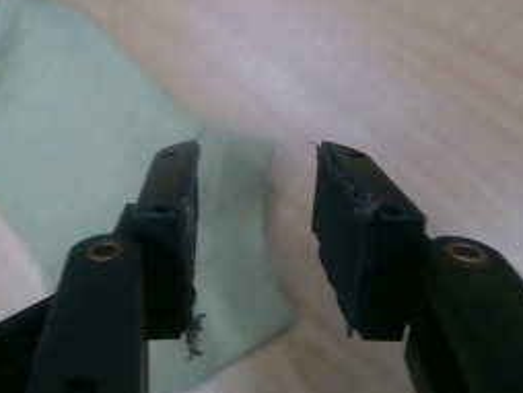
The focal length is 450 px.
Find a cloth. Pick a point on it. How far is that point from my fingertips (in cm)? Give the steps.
Where the fingertips would meet: at (248, 186), depth ≈ 11.2 cm
Cloth: at (58, 118), depth ≈ 18.2 cm
Forward = object depth - fingertip depth = 18.2 - 11.2 = 7.0 cm
Right of the fingertips ≈ -7.2 cm
Down from the fingertips ≈ -2.3 cm
Straight-line distance = √(forward² + right² + down²) = √(7.0² + (-7.2)² + (-2.3)²) = 10.3 cm
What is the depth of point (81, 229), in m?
0.164
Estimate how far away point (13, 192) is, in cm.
17.3
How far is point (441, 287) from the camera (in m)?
0.064
